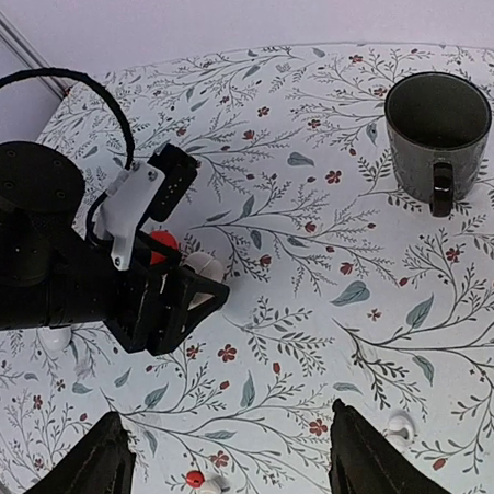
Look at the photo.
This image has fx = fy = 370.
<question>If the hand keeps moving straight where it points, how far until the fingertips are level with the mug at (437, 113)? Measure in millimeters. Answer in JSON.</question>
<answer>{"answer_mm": 247}</answer>
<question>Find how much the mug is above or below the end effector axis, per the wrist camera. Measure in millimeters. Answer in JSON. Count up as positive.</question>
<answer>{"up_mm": 66}</answer>
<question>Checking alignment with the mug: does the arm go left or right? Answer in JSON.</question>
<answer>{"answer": "right"}</answer>
